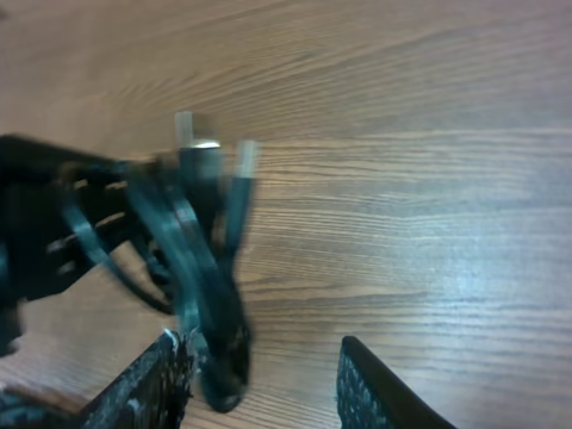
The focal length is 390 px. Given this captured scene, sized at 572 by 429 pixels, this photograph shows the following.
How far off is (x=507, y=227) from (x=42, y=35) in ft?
3.031

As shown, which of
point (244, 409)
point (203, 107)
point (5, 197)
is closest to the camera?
point (5, 197)

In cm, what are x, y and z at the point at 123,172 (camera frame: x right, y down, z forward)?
(-8.1, -2.1, 18.8)

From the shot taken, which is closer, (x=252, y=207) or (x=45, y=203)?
(x=45, y=203)

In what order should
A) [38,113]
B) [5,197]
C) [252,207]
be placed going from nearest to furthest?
[5,197] → [252,207] → [38,113]

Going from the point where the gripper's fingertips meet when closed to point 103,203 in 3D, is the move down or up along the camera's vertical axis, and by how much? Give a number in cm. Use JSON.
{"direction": "up", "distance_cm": 4.0}

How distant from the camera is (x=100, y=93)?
2.130 ft

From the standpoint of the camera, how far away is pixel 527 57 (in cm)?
38.8

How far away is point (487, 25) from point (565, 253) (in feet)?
0.802

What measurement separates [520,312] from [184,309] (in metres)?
0.316

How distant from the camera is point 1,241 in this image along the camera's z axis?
139mm

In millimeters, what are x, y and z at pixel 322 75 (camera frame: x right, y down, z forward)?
(44, -171, 478)

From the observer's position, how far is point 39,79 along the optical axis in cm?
74.4

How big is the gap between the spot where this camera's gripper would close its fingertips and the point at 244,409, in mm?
359

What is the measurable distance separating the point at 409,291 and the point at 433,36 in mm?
281

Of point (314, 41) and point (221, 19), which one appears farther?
point (221, 19)

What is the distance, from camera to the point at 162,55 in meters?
0.610

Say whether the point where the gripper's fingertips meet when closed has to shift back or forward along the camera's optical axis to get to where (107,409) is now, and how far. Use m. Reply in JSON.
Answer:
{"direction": "back", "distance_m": 0.037}

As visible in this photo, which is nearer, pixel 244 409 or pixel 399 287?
pixel 399 287

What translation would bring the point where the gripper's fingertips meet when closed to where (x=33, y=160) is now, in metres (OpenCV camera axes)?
(-0.107, -0.058, 0.070)

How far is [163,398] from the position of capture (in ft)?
0.231

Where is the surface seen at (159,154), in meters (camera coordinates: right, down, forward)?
(-0.183, -0.087, 0.548)

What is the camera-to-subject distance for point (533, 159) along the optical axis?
36.2 centimetres

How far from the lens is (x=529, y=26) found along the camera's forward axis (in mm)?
395

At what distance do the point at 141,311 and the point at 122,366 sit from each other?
0.237 feet

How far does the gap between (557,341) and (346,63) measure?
35.3cm

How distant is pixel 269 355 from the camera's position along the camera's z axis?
1.347 feet
